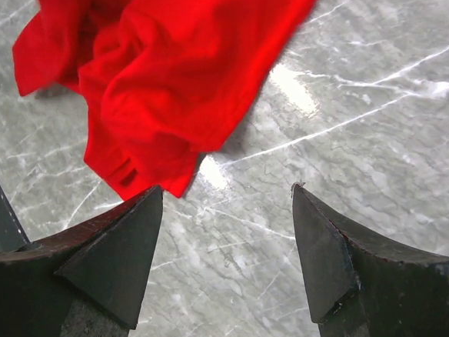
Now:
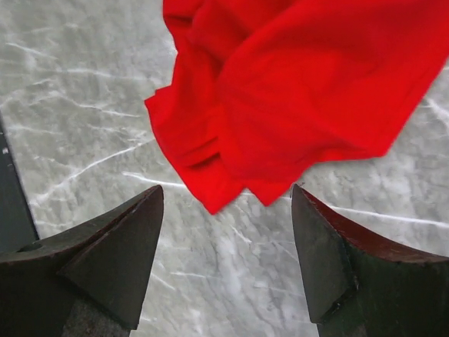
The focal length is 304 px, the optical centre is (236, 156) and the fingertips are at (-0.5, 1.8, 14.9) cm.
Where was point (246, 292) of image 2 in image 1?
[204, 259]
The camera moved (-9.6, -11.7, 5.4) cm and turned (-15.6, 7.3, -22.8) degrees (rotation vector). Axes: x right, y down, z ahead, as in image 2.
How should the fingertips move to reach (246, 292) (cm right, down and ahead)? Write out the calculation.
Match in image 1: (204, 259)
Lens distortion: small
Corrected for the turn = (204, 259) rotated by (15.6, -7.3, 22.8) degrees = (146, 149)
Parallax in y = 149 - 292 = -143 px
Pixels from centre = 149 - 156 = -7 px
Depth = (focal length × move down - pixels from centre × move ahead) / parallax = (304 × (-11.7) - (-7) × 5.4) / (-143) = (-3556.8 - (-37.8)) / (-143) = -3519 / (-143) = 24.6 cm
Right of the camera = (x - centre x) × depth / focal length = (246 - 236) × 24.6 / 304 = 0.8 cm
Down from the camera = (y - centre y) × depth / focal length = (292 - 156) × 24.6 / 304 = 11.0 cm
From the fingertips = (right, down, depth) - fingertips = (0.8, 11.0, 24.6) - (-0.5, 1.8, 14.9) = (1.3, 9.2, 9.7) cm
Is that point where the fingertips would close? no
